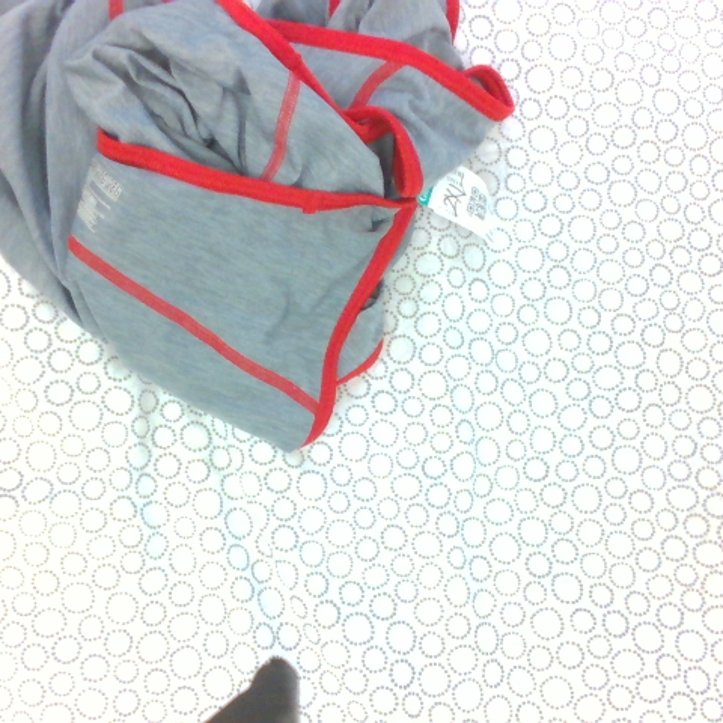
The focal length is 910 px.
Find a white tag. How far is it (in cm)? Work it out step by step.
Position in the image: (464, 204)
Opposite edges: (455, 222), (480, 177)
Span in the image = √((480 - 455)² + (222 - 177)²) = 51 px
Real span ≈ 3.1 cm
Depth = focal length · real span / span in the image = 910 · 3.1 / 51 = 55.3 cm
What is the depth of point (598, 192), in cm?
53.9
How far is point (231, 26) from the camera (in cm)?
43.6
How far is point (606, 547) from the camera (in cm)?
52.6
